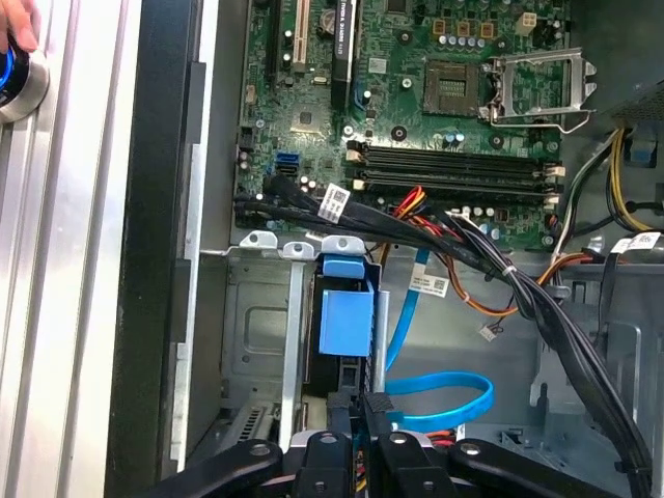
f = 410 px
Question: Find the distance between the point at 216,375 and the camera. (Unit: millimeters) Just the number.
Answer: 300

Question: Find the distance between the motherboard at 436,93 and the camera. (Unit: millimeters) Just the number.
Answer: 311

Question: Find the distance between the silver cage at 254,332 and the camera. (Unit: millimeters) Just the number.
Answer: 321

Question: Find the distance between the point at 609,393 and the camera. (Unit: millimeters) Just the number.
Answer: 206

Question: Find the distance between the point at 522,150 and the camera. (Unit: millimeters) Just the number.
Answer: 312

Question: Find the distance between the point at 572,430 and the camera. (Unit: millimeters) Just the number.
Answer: 280

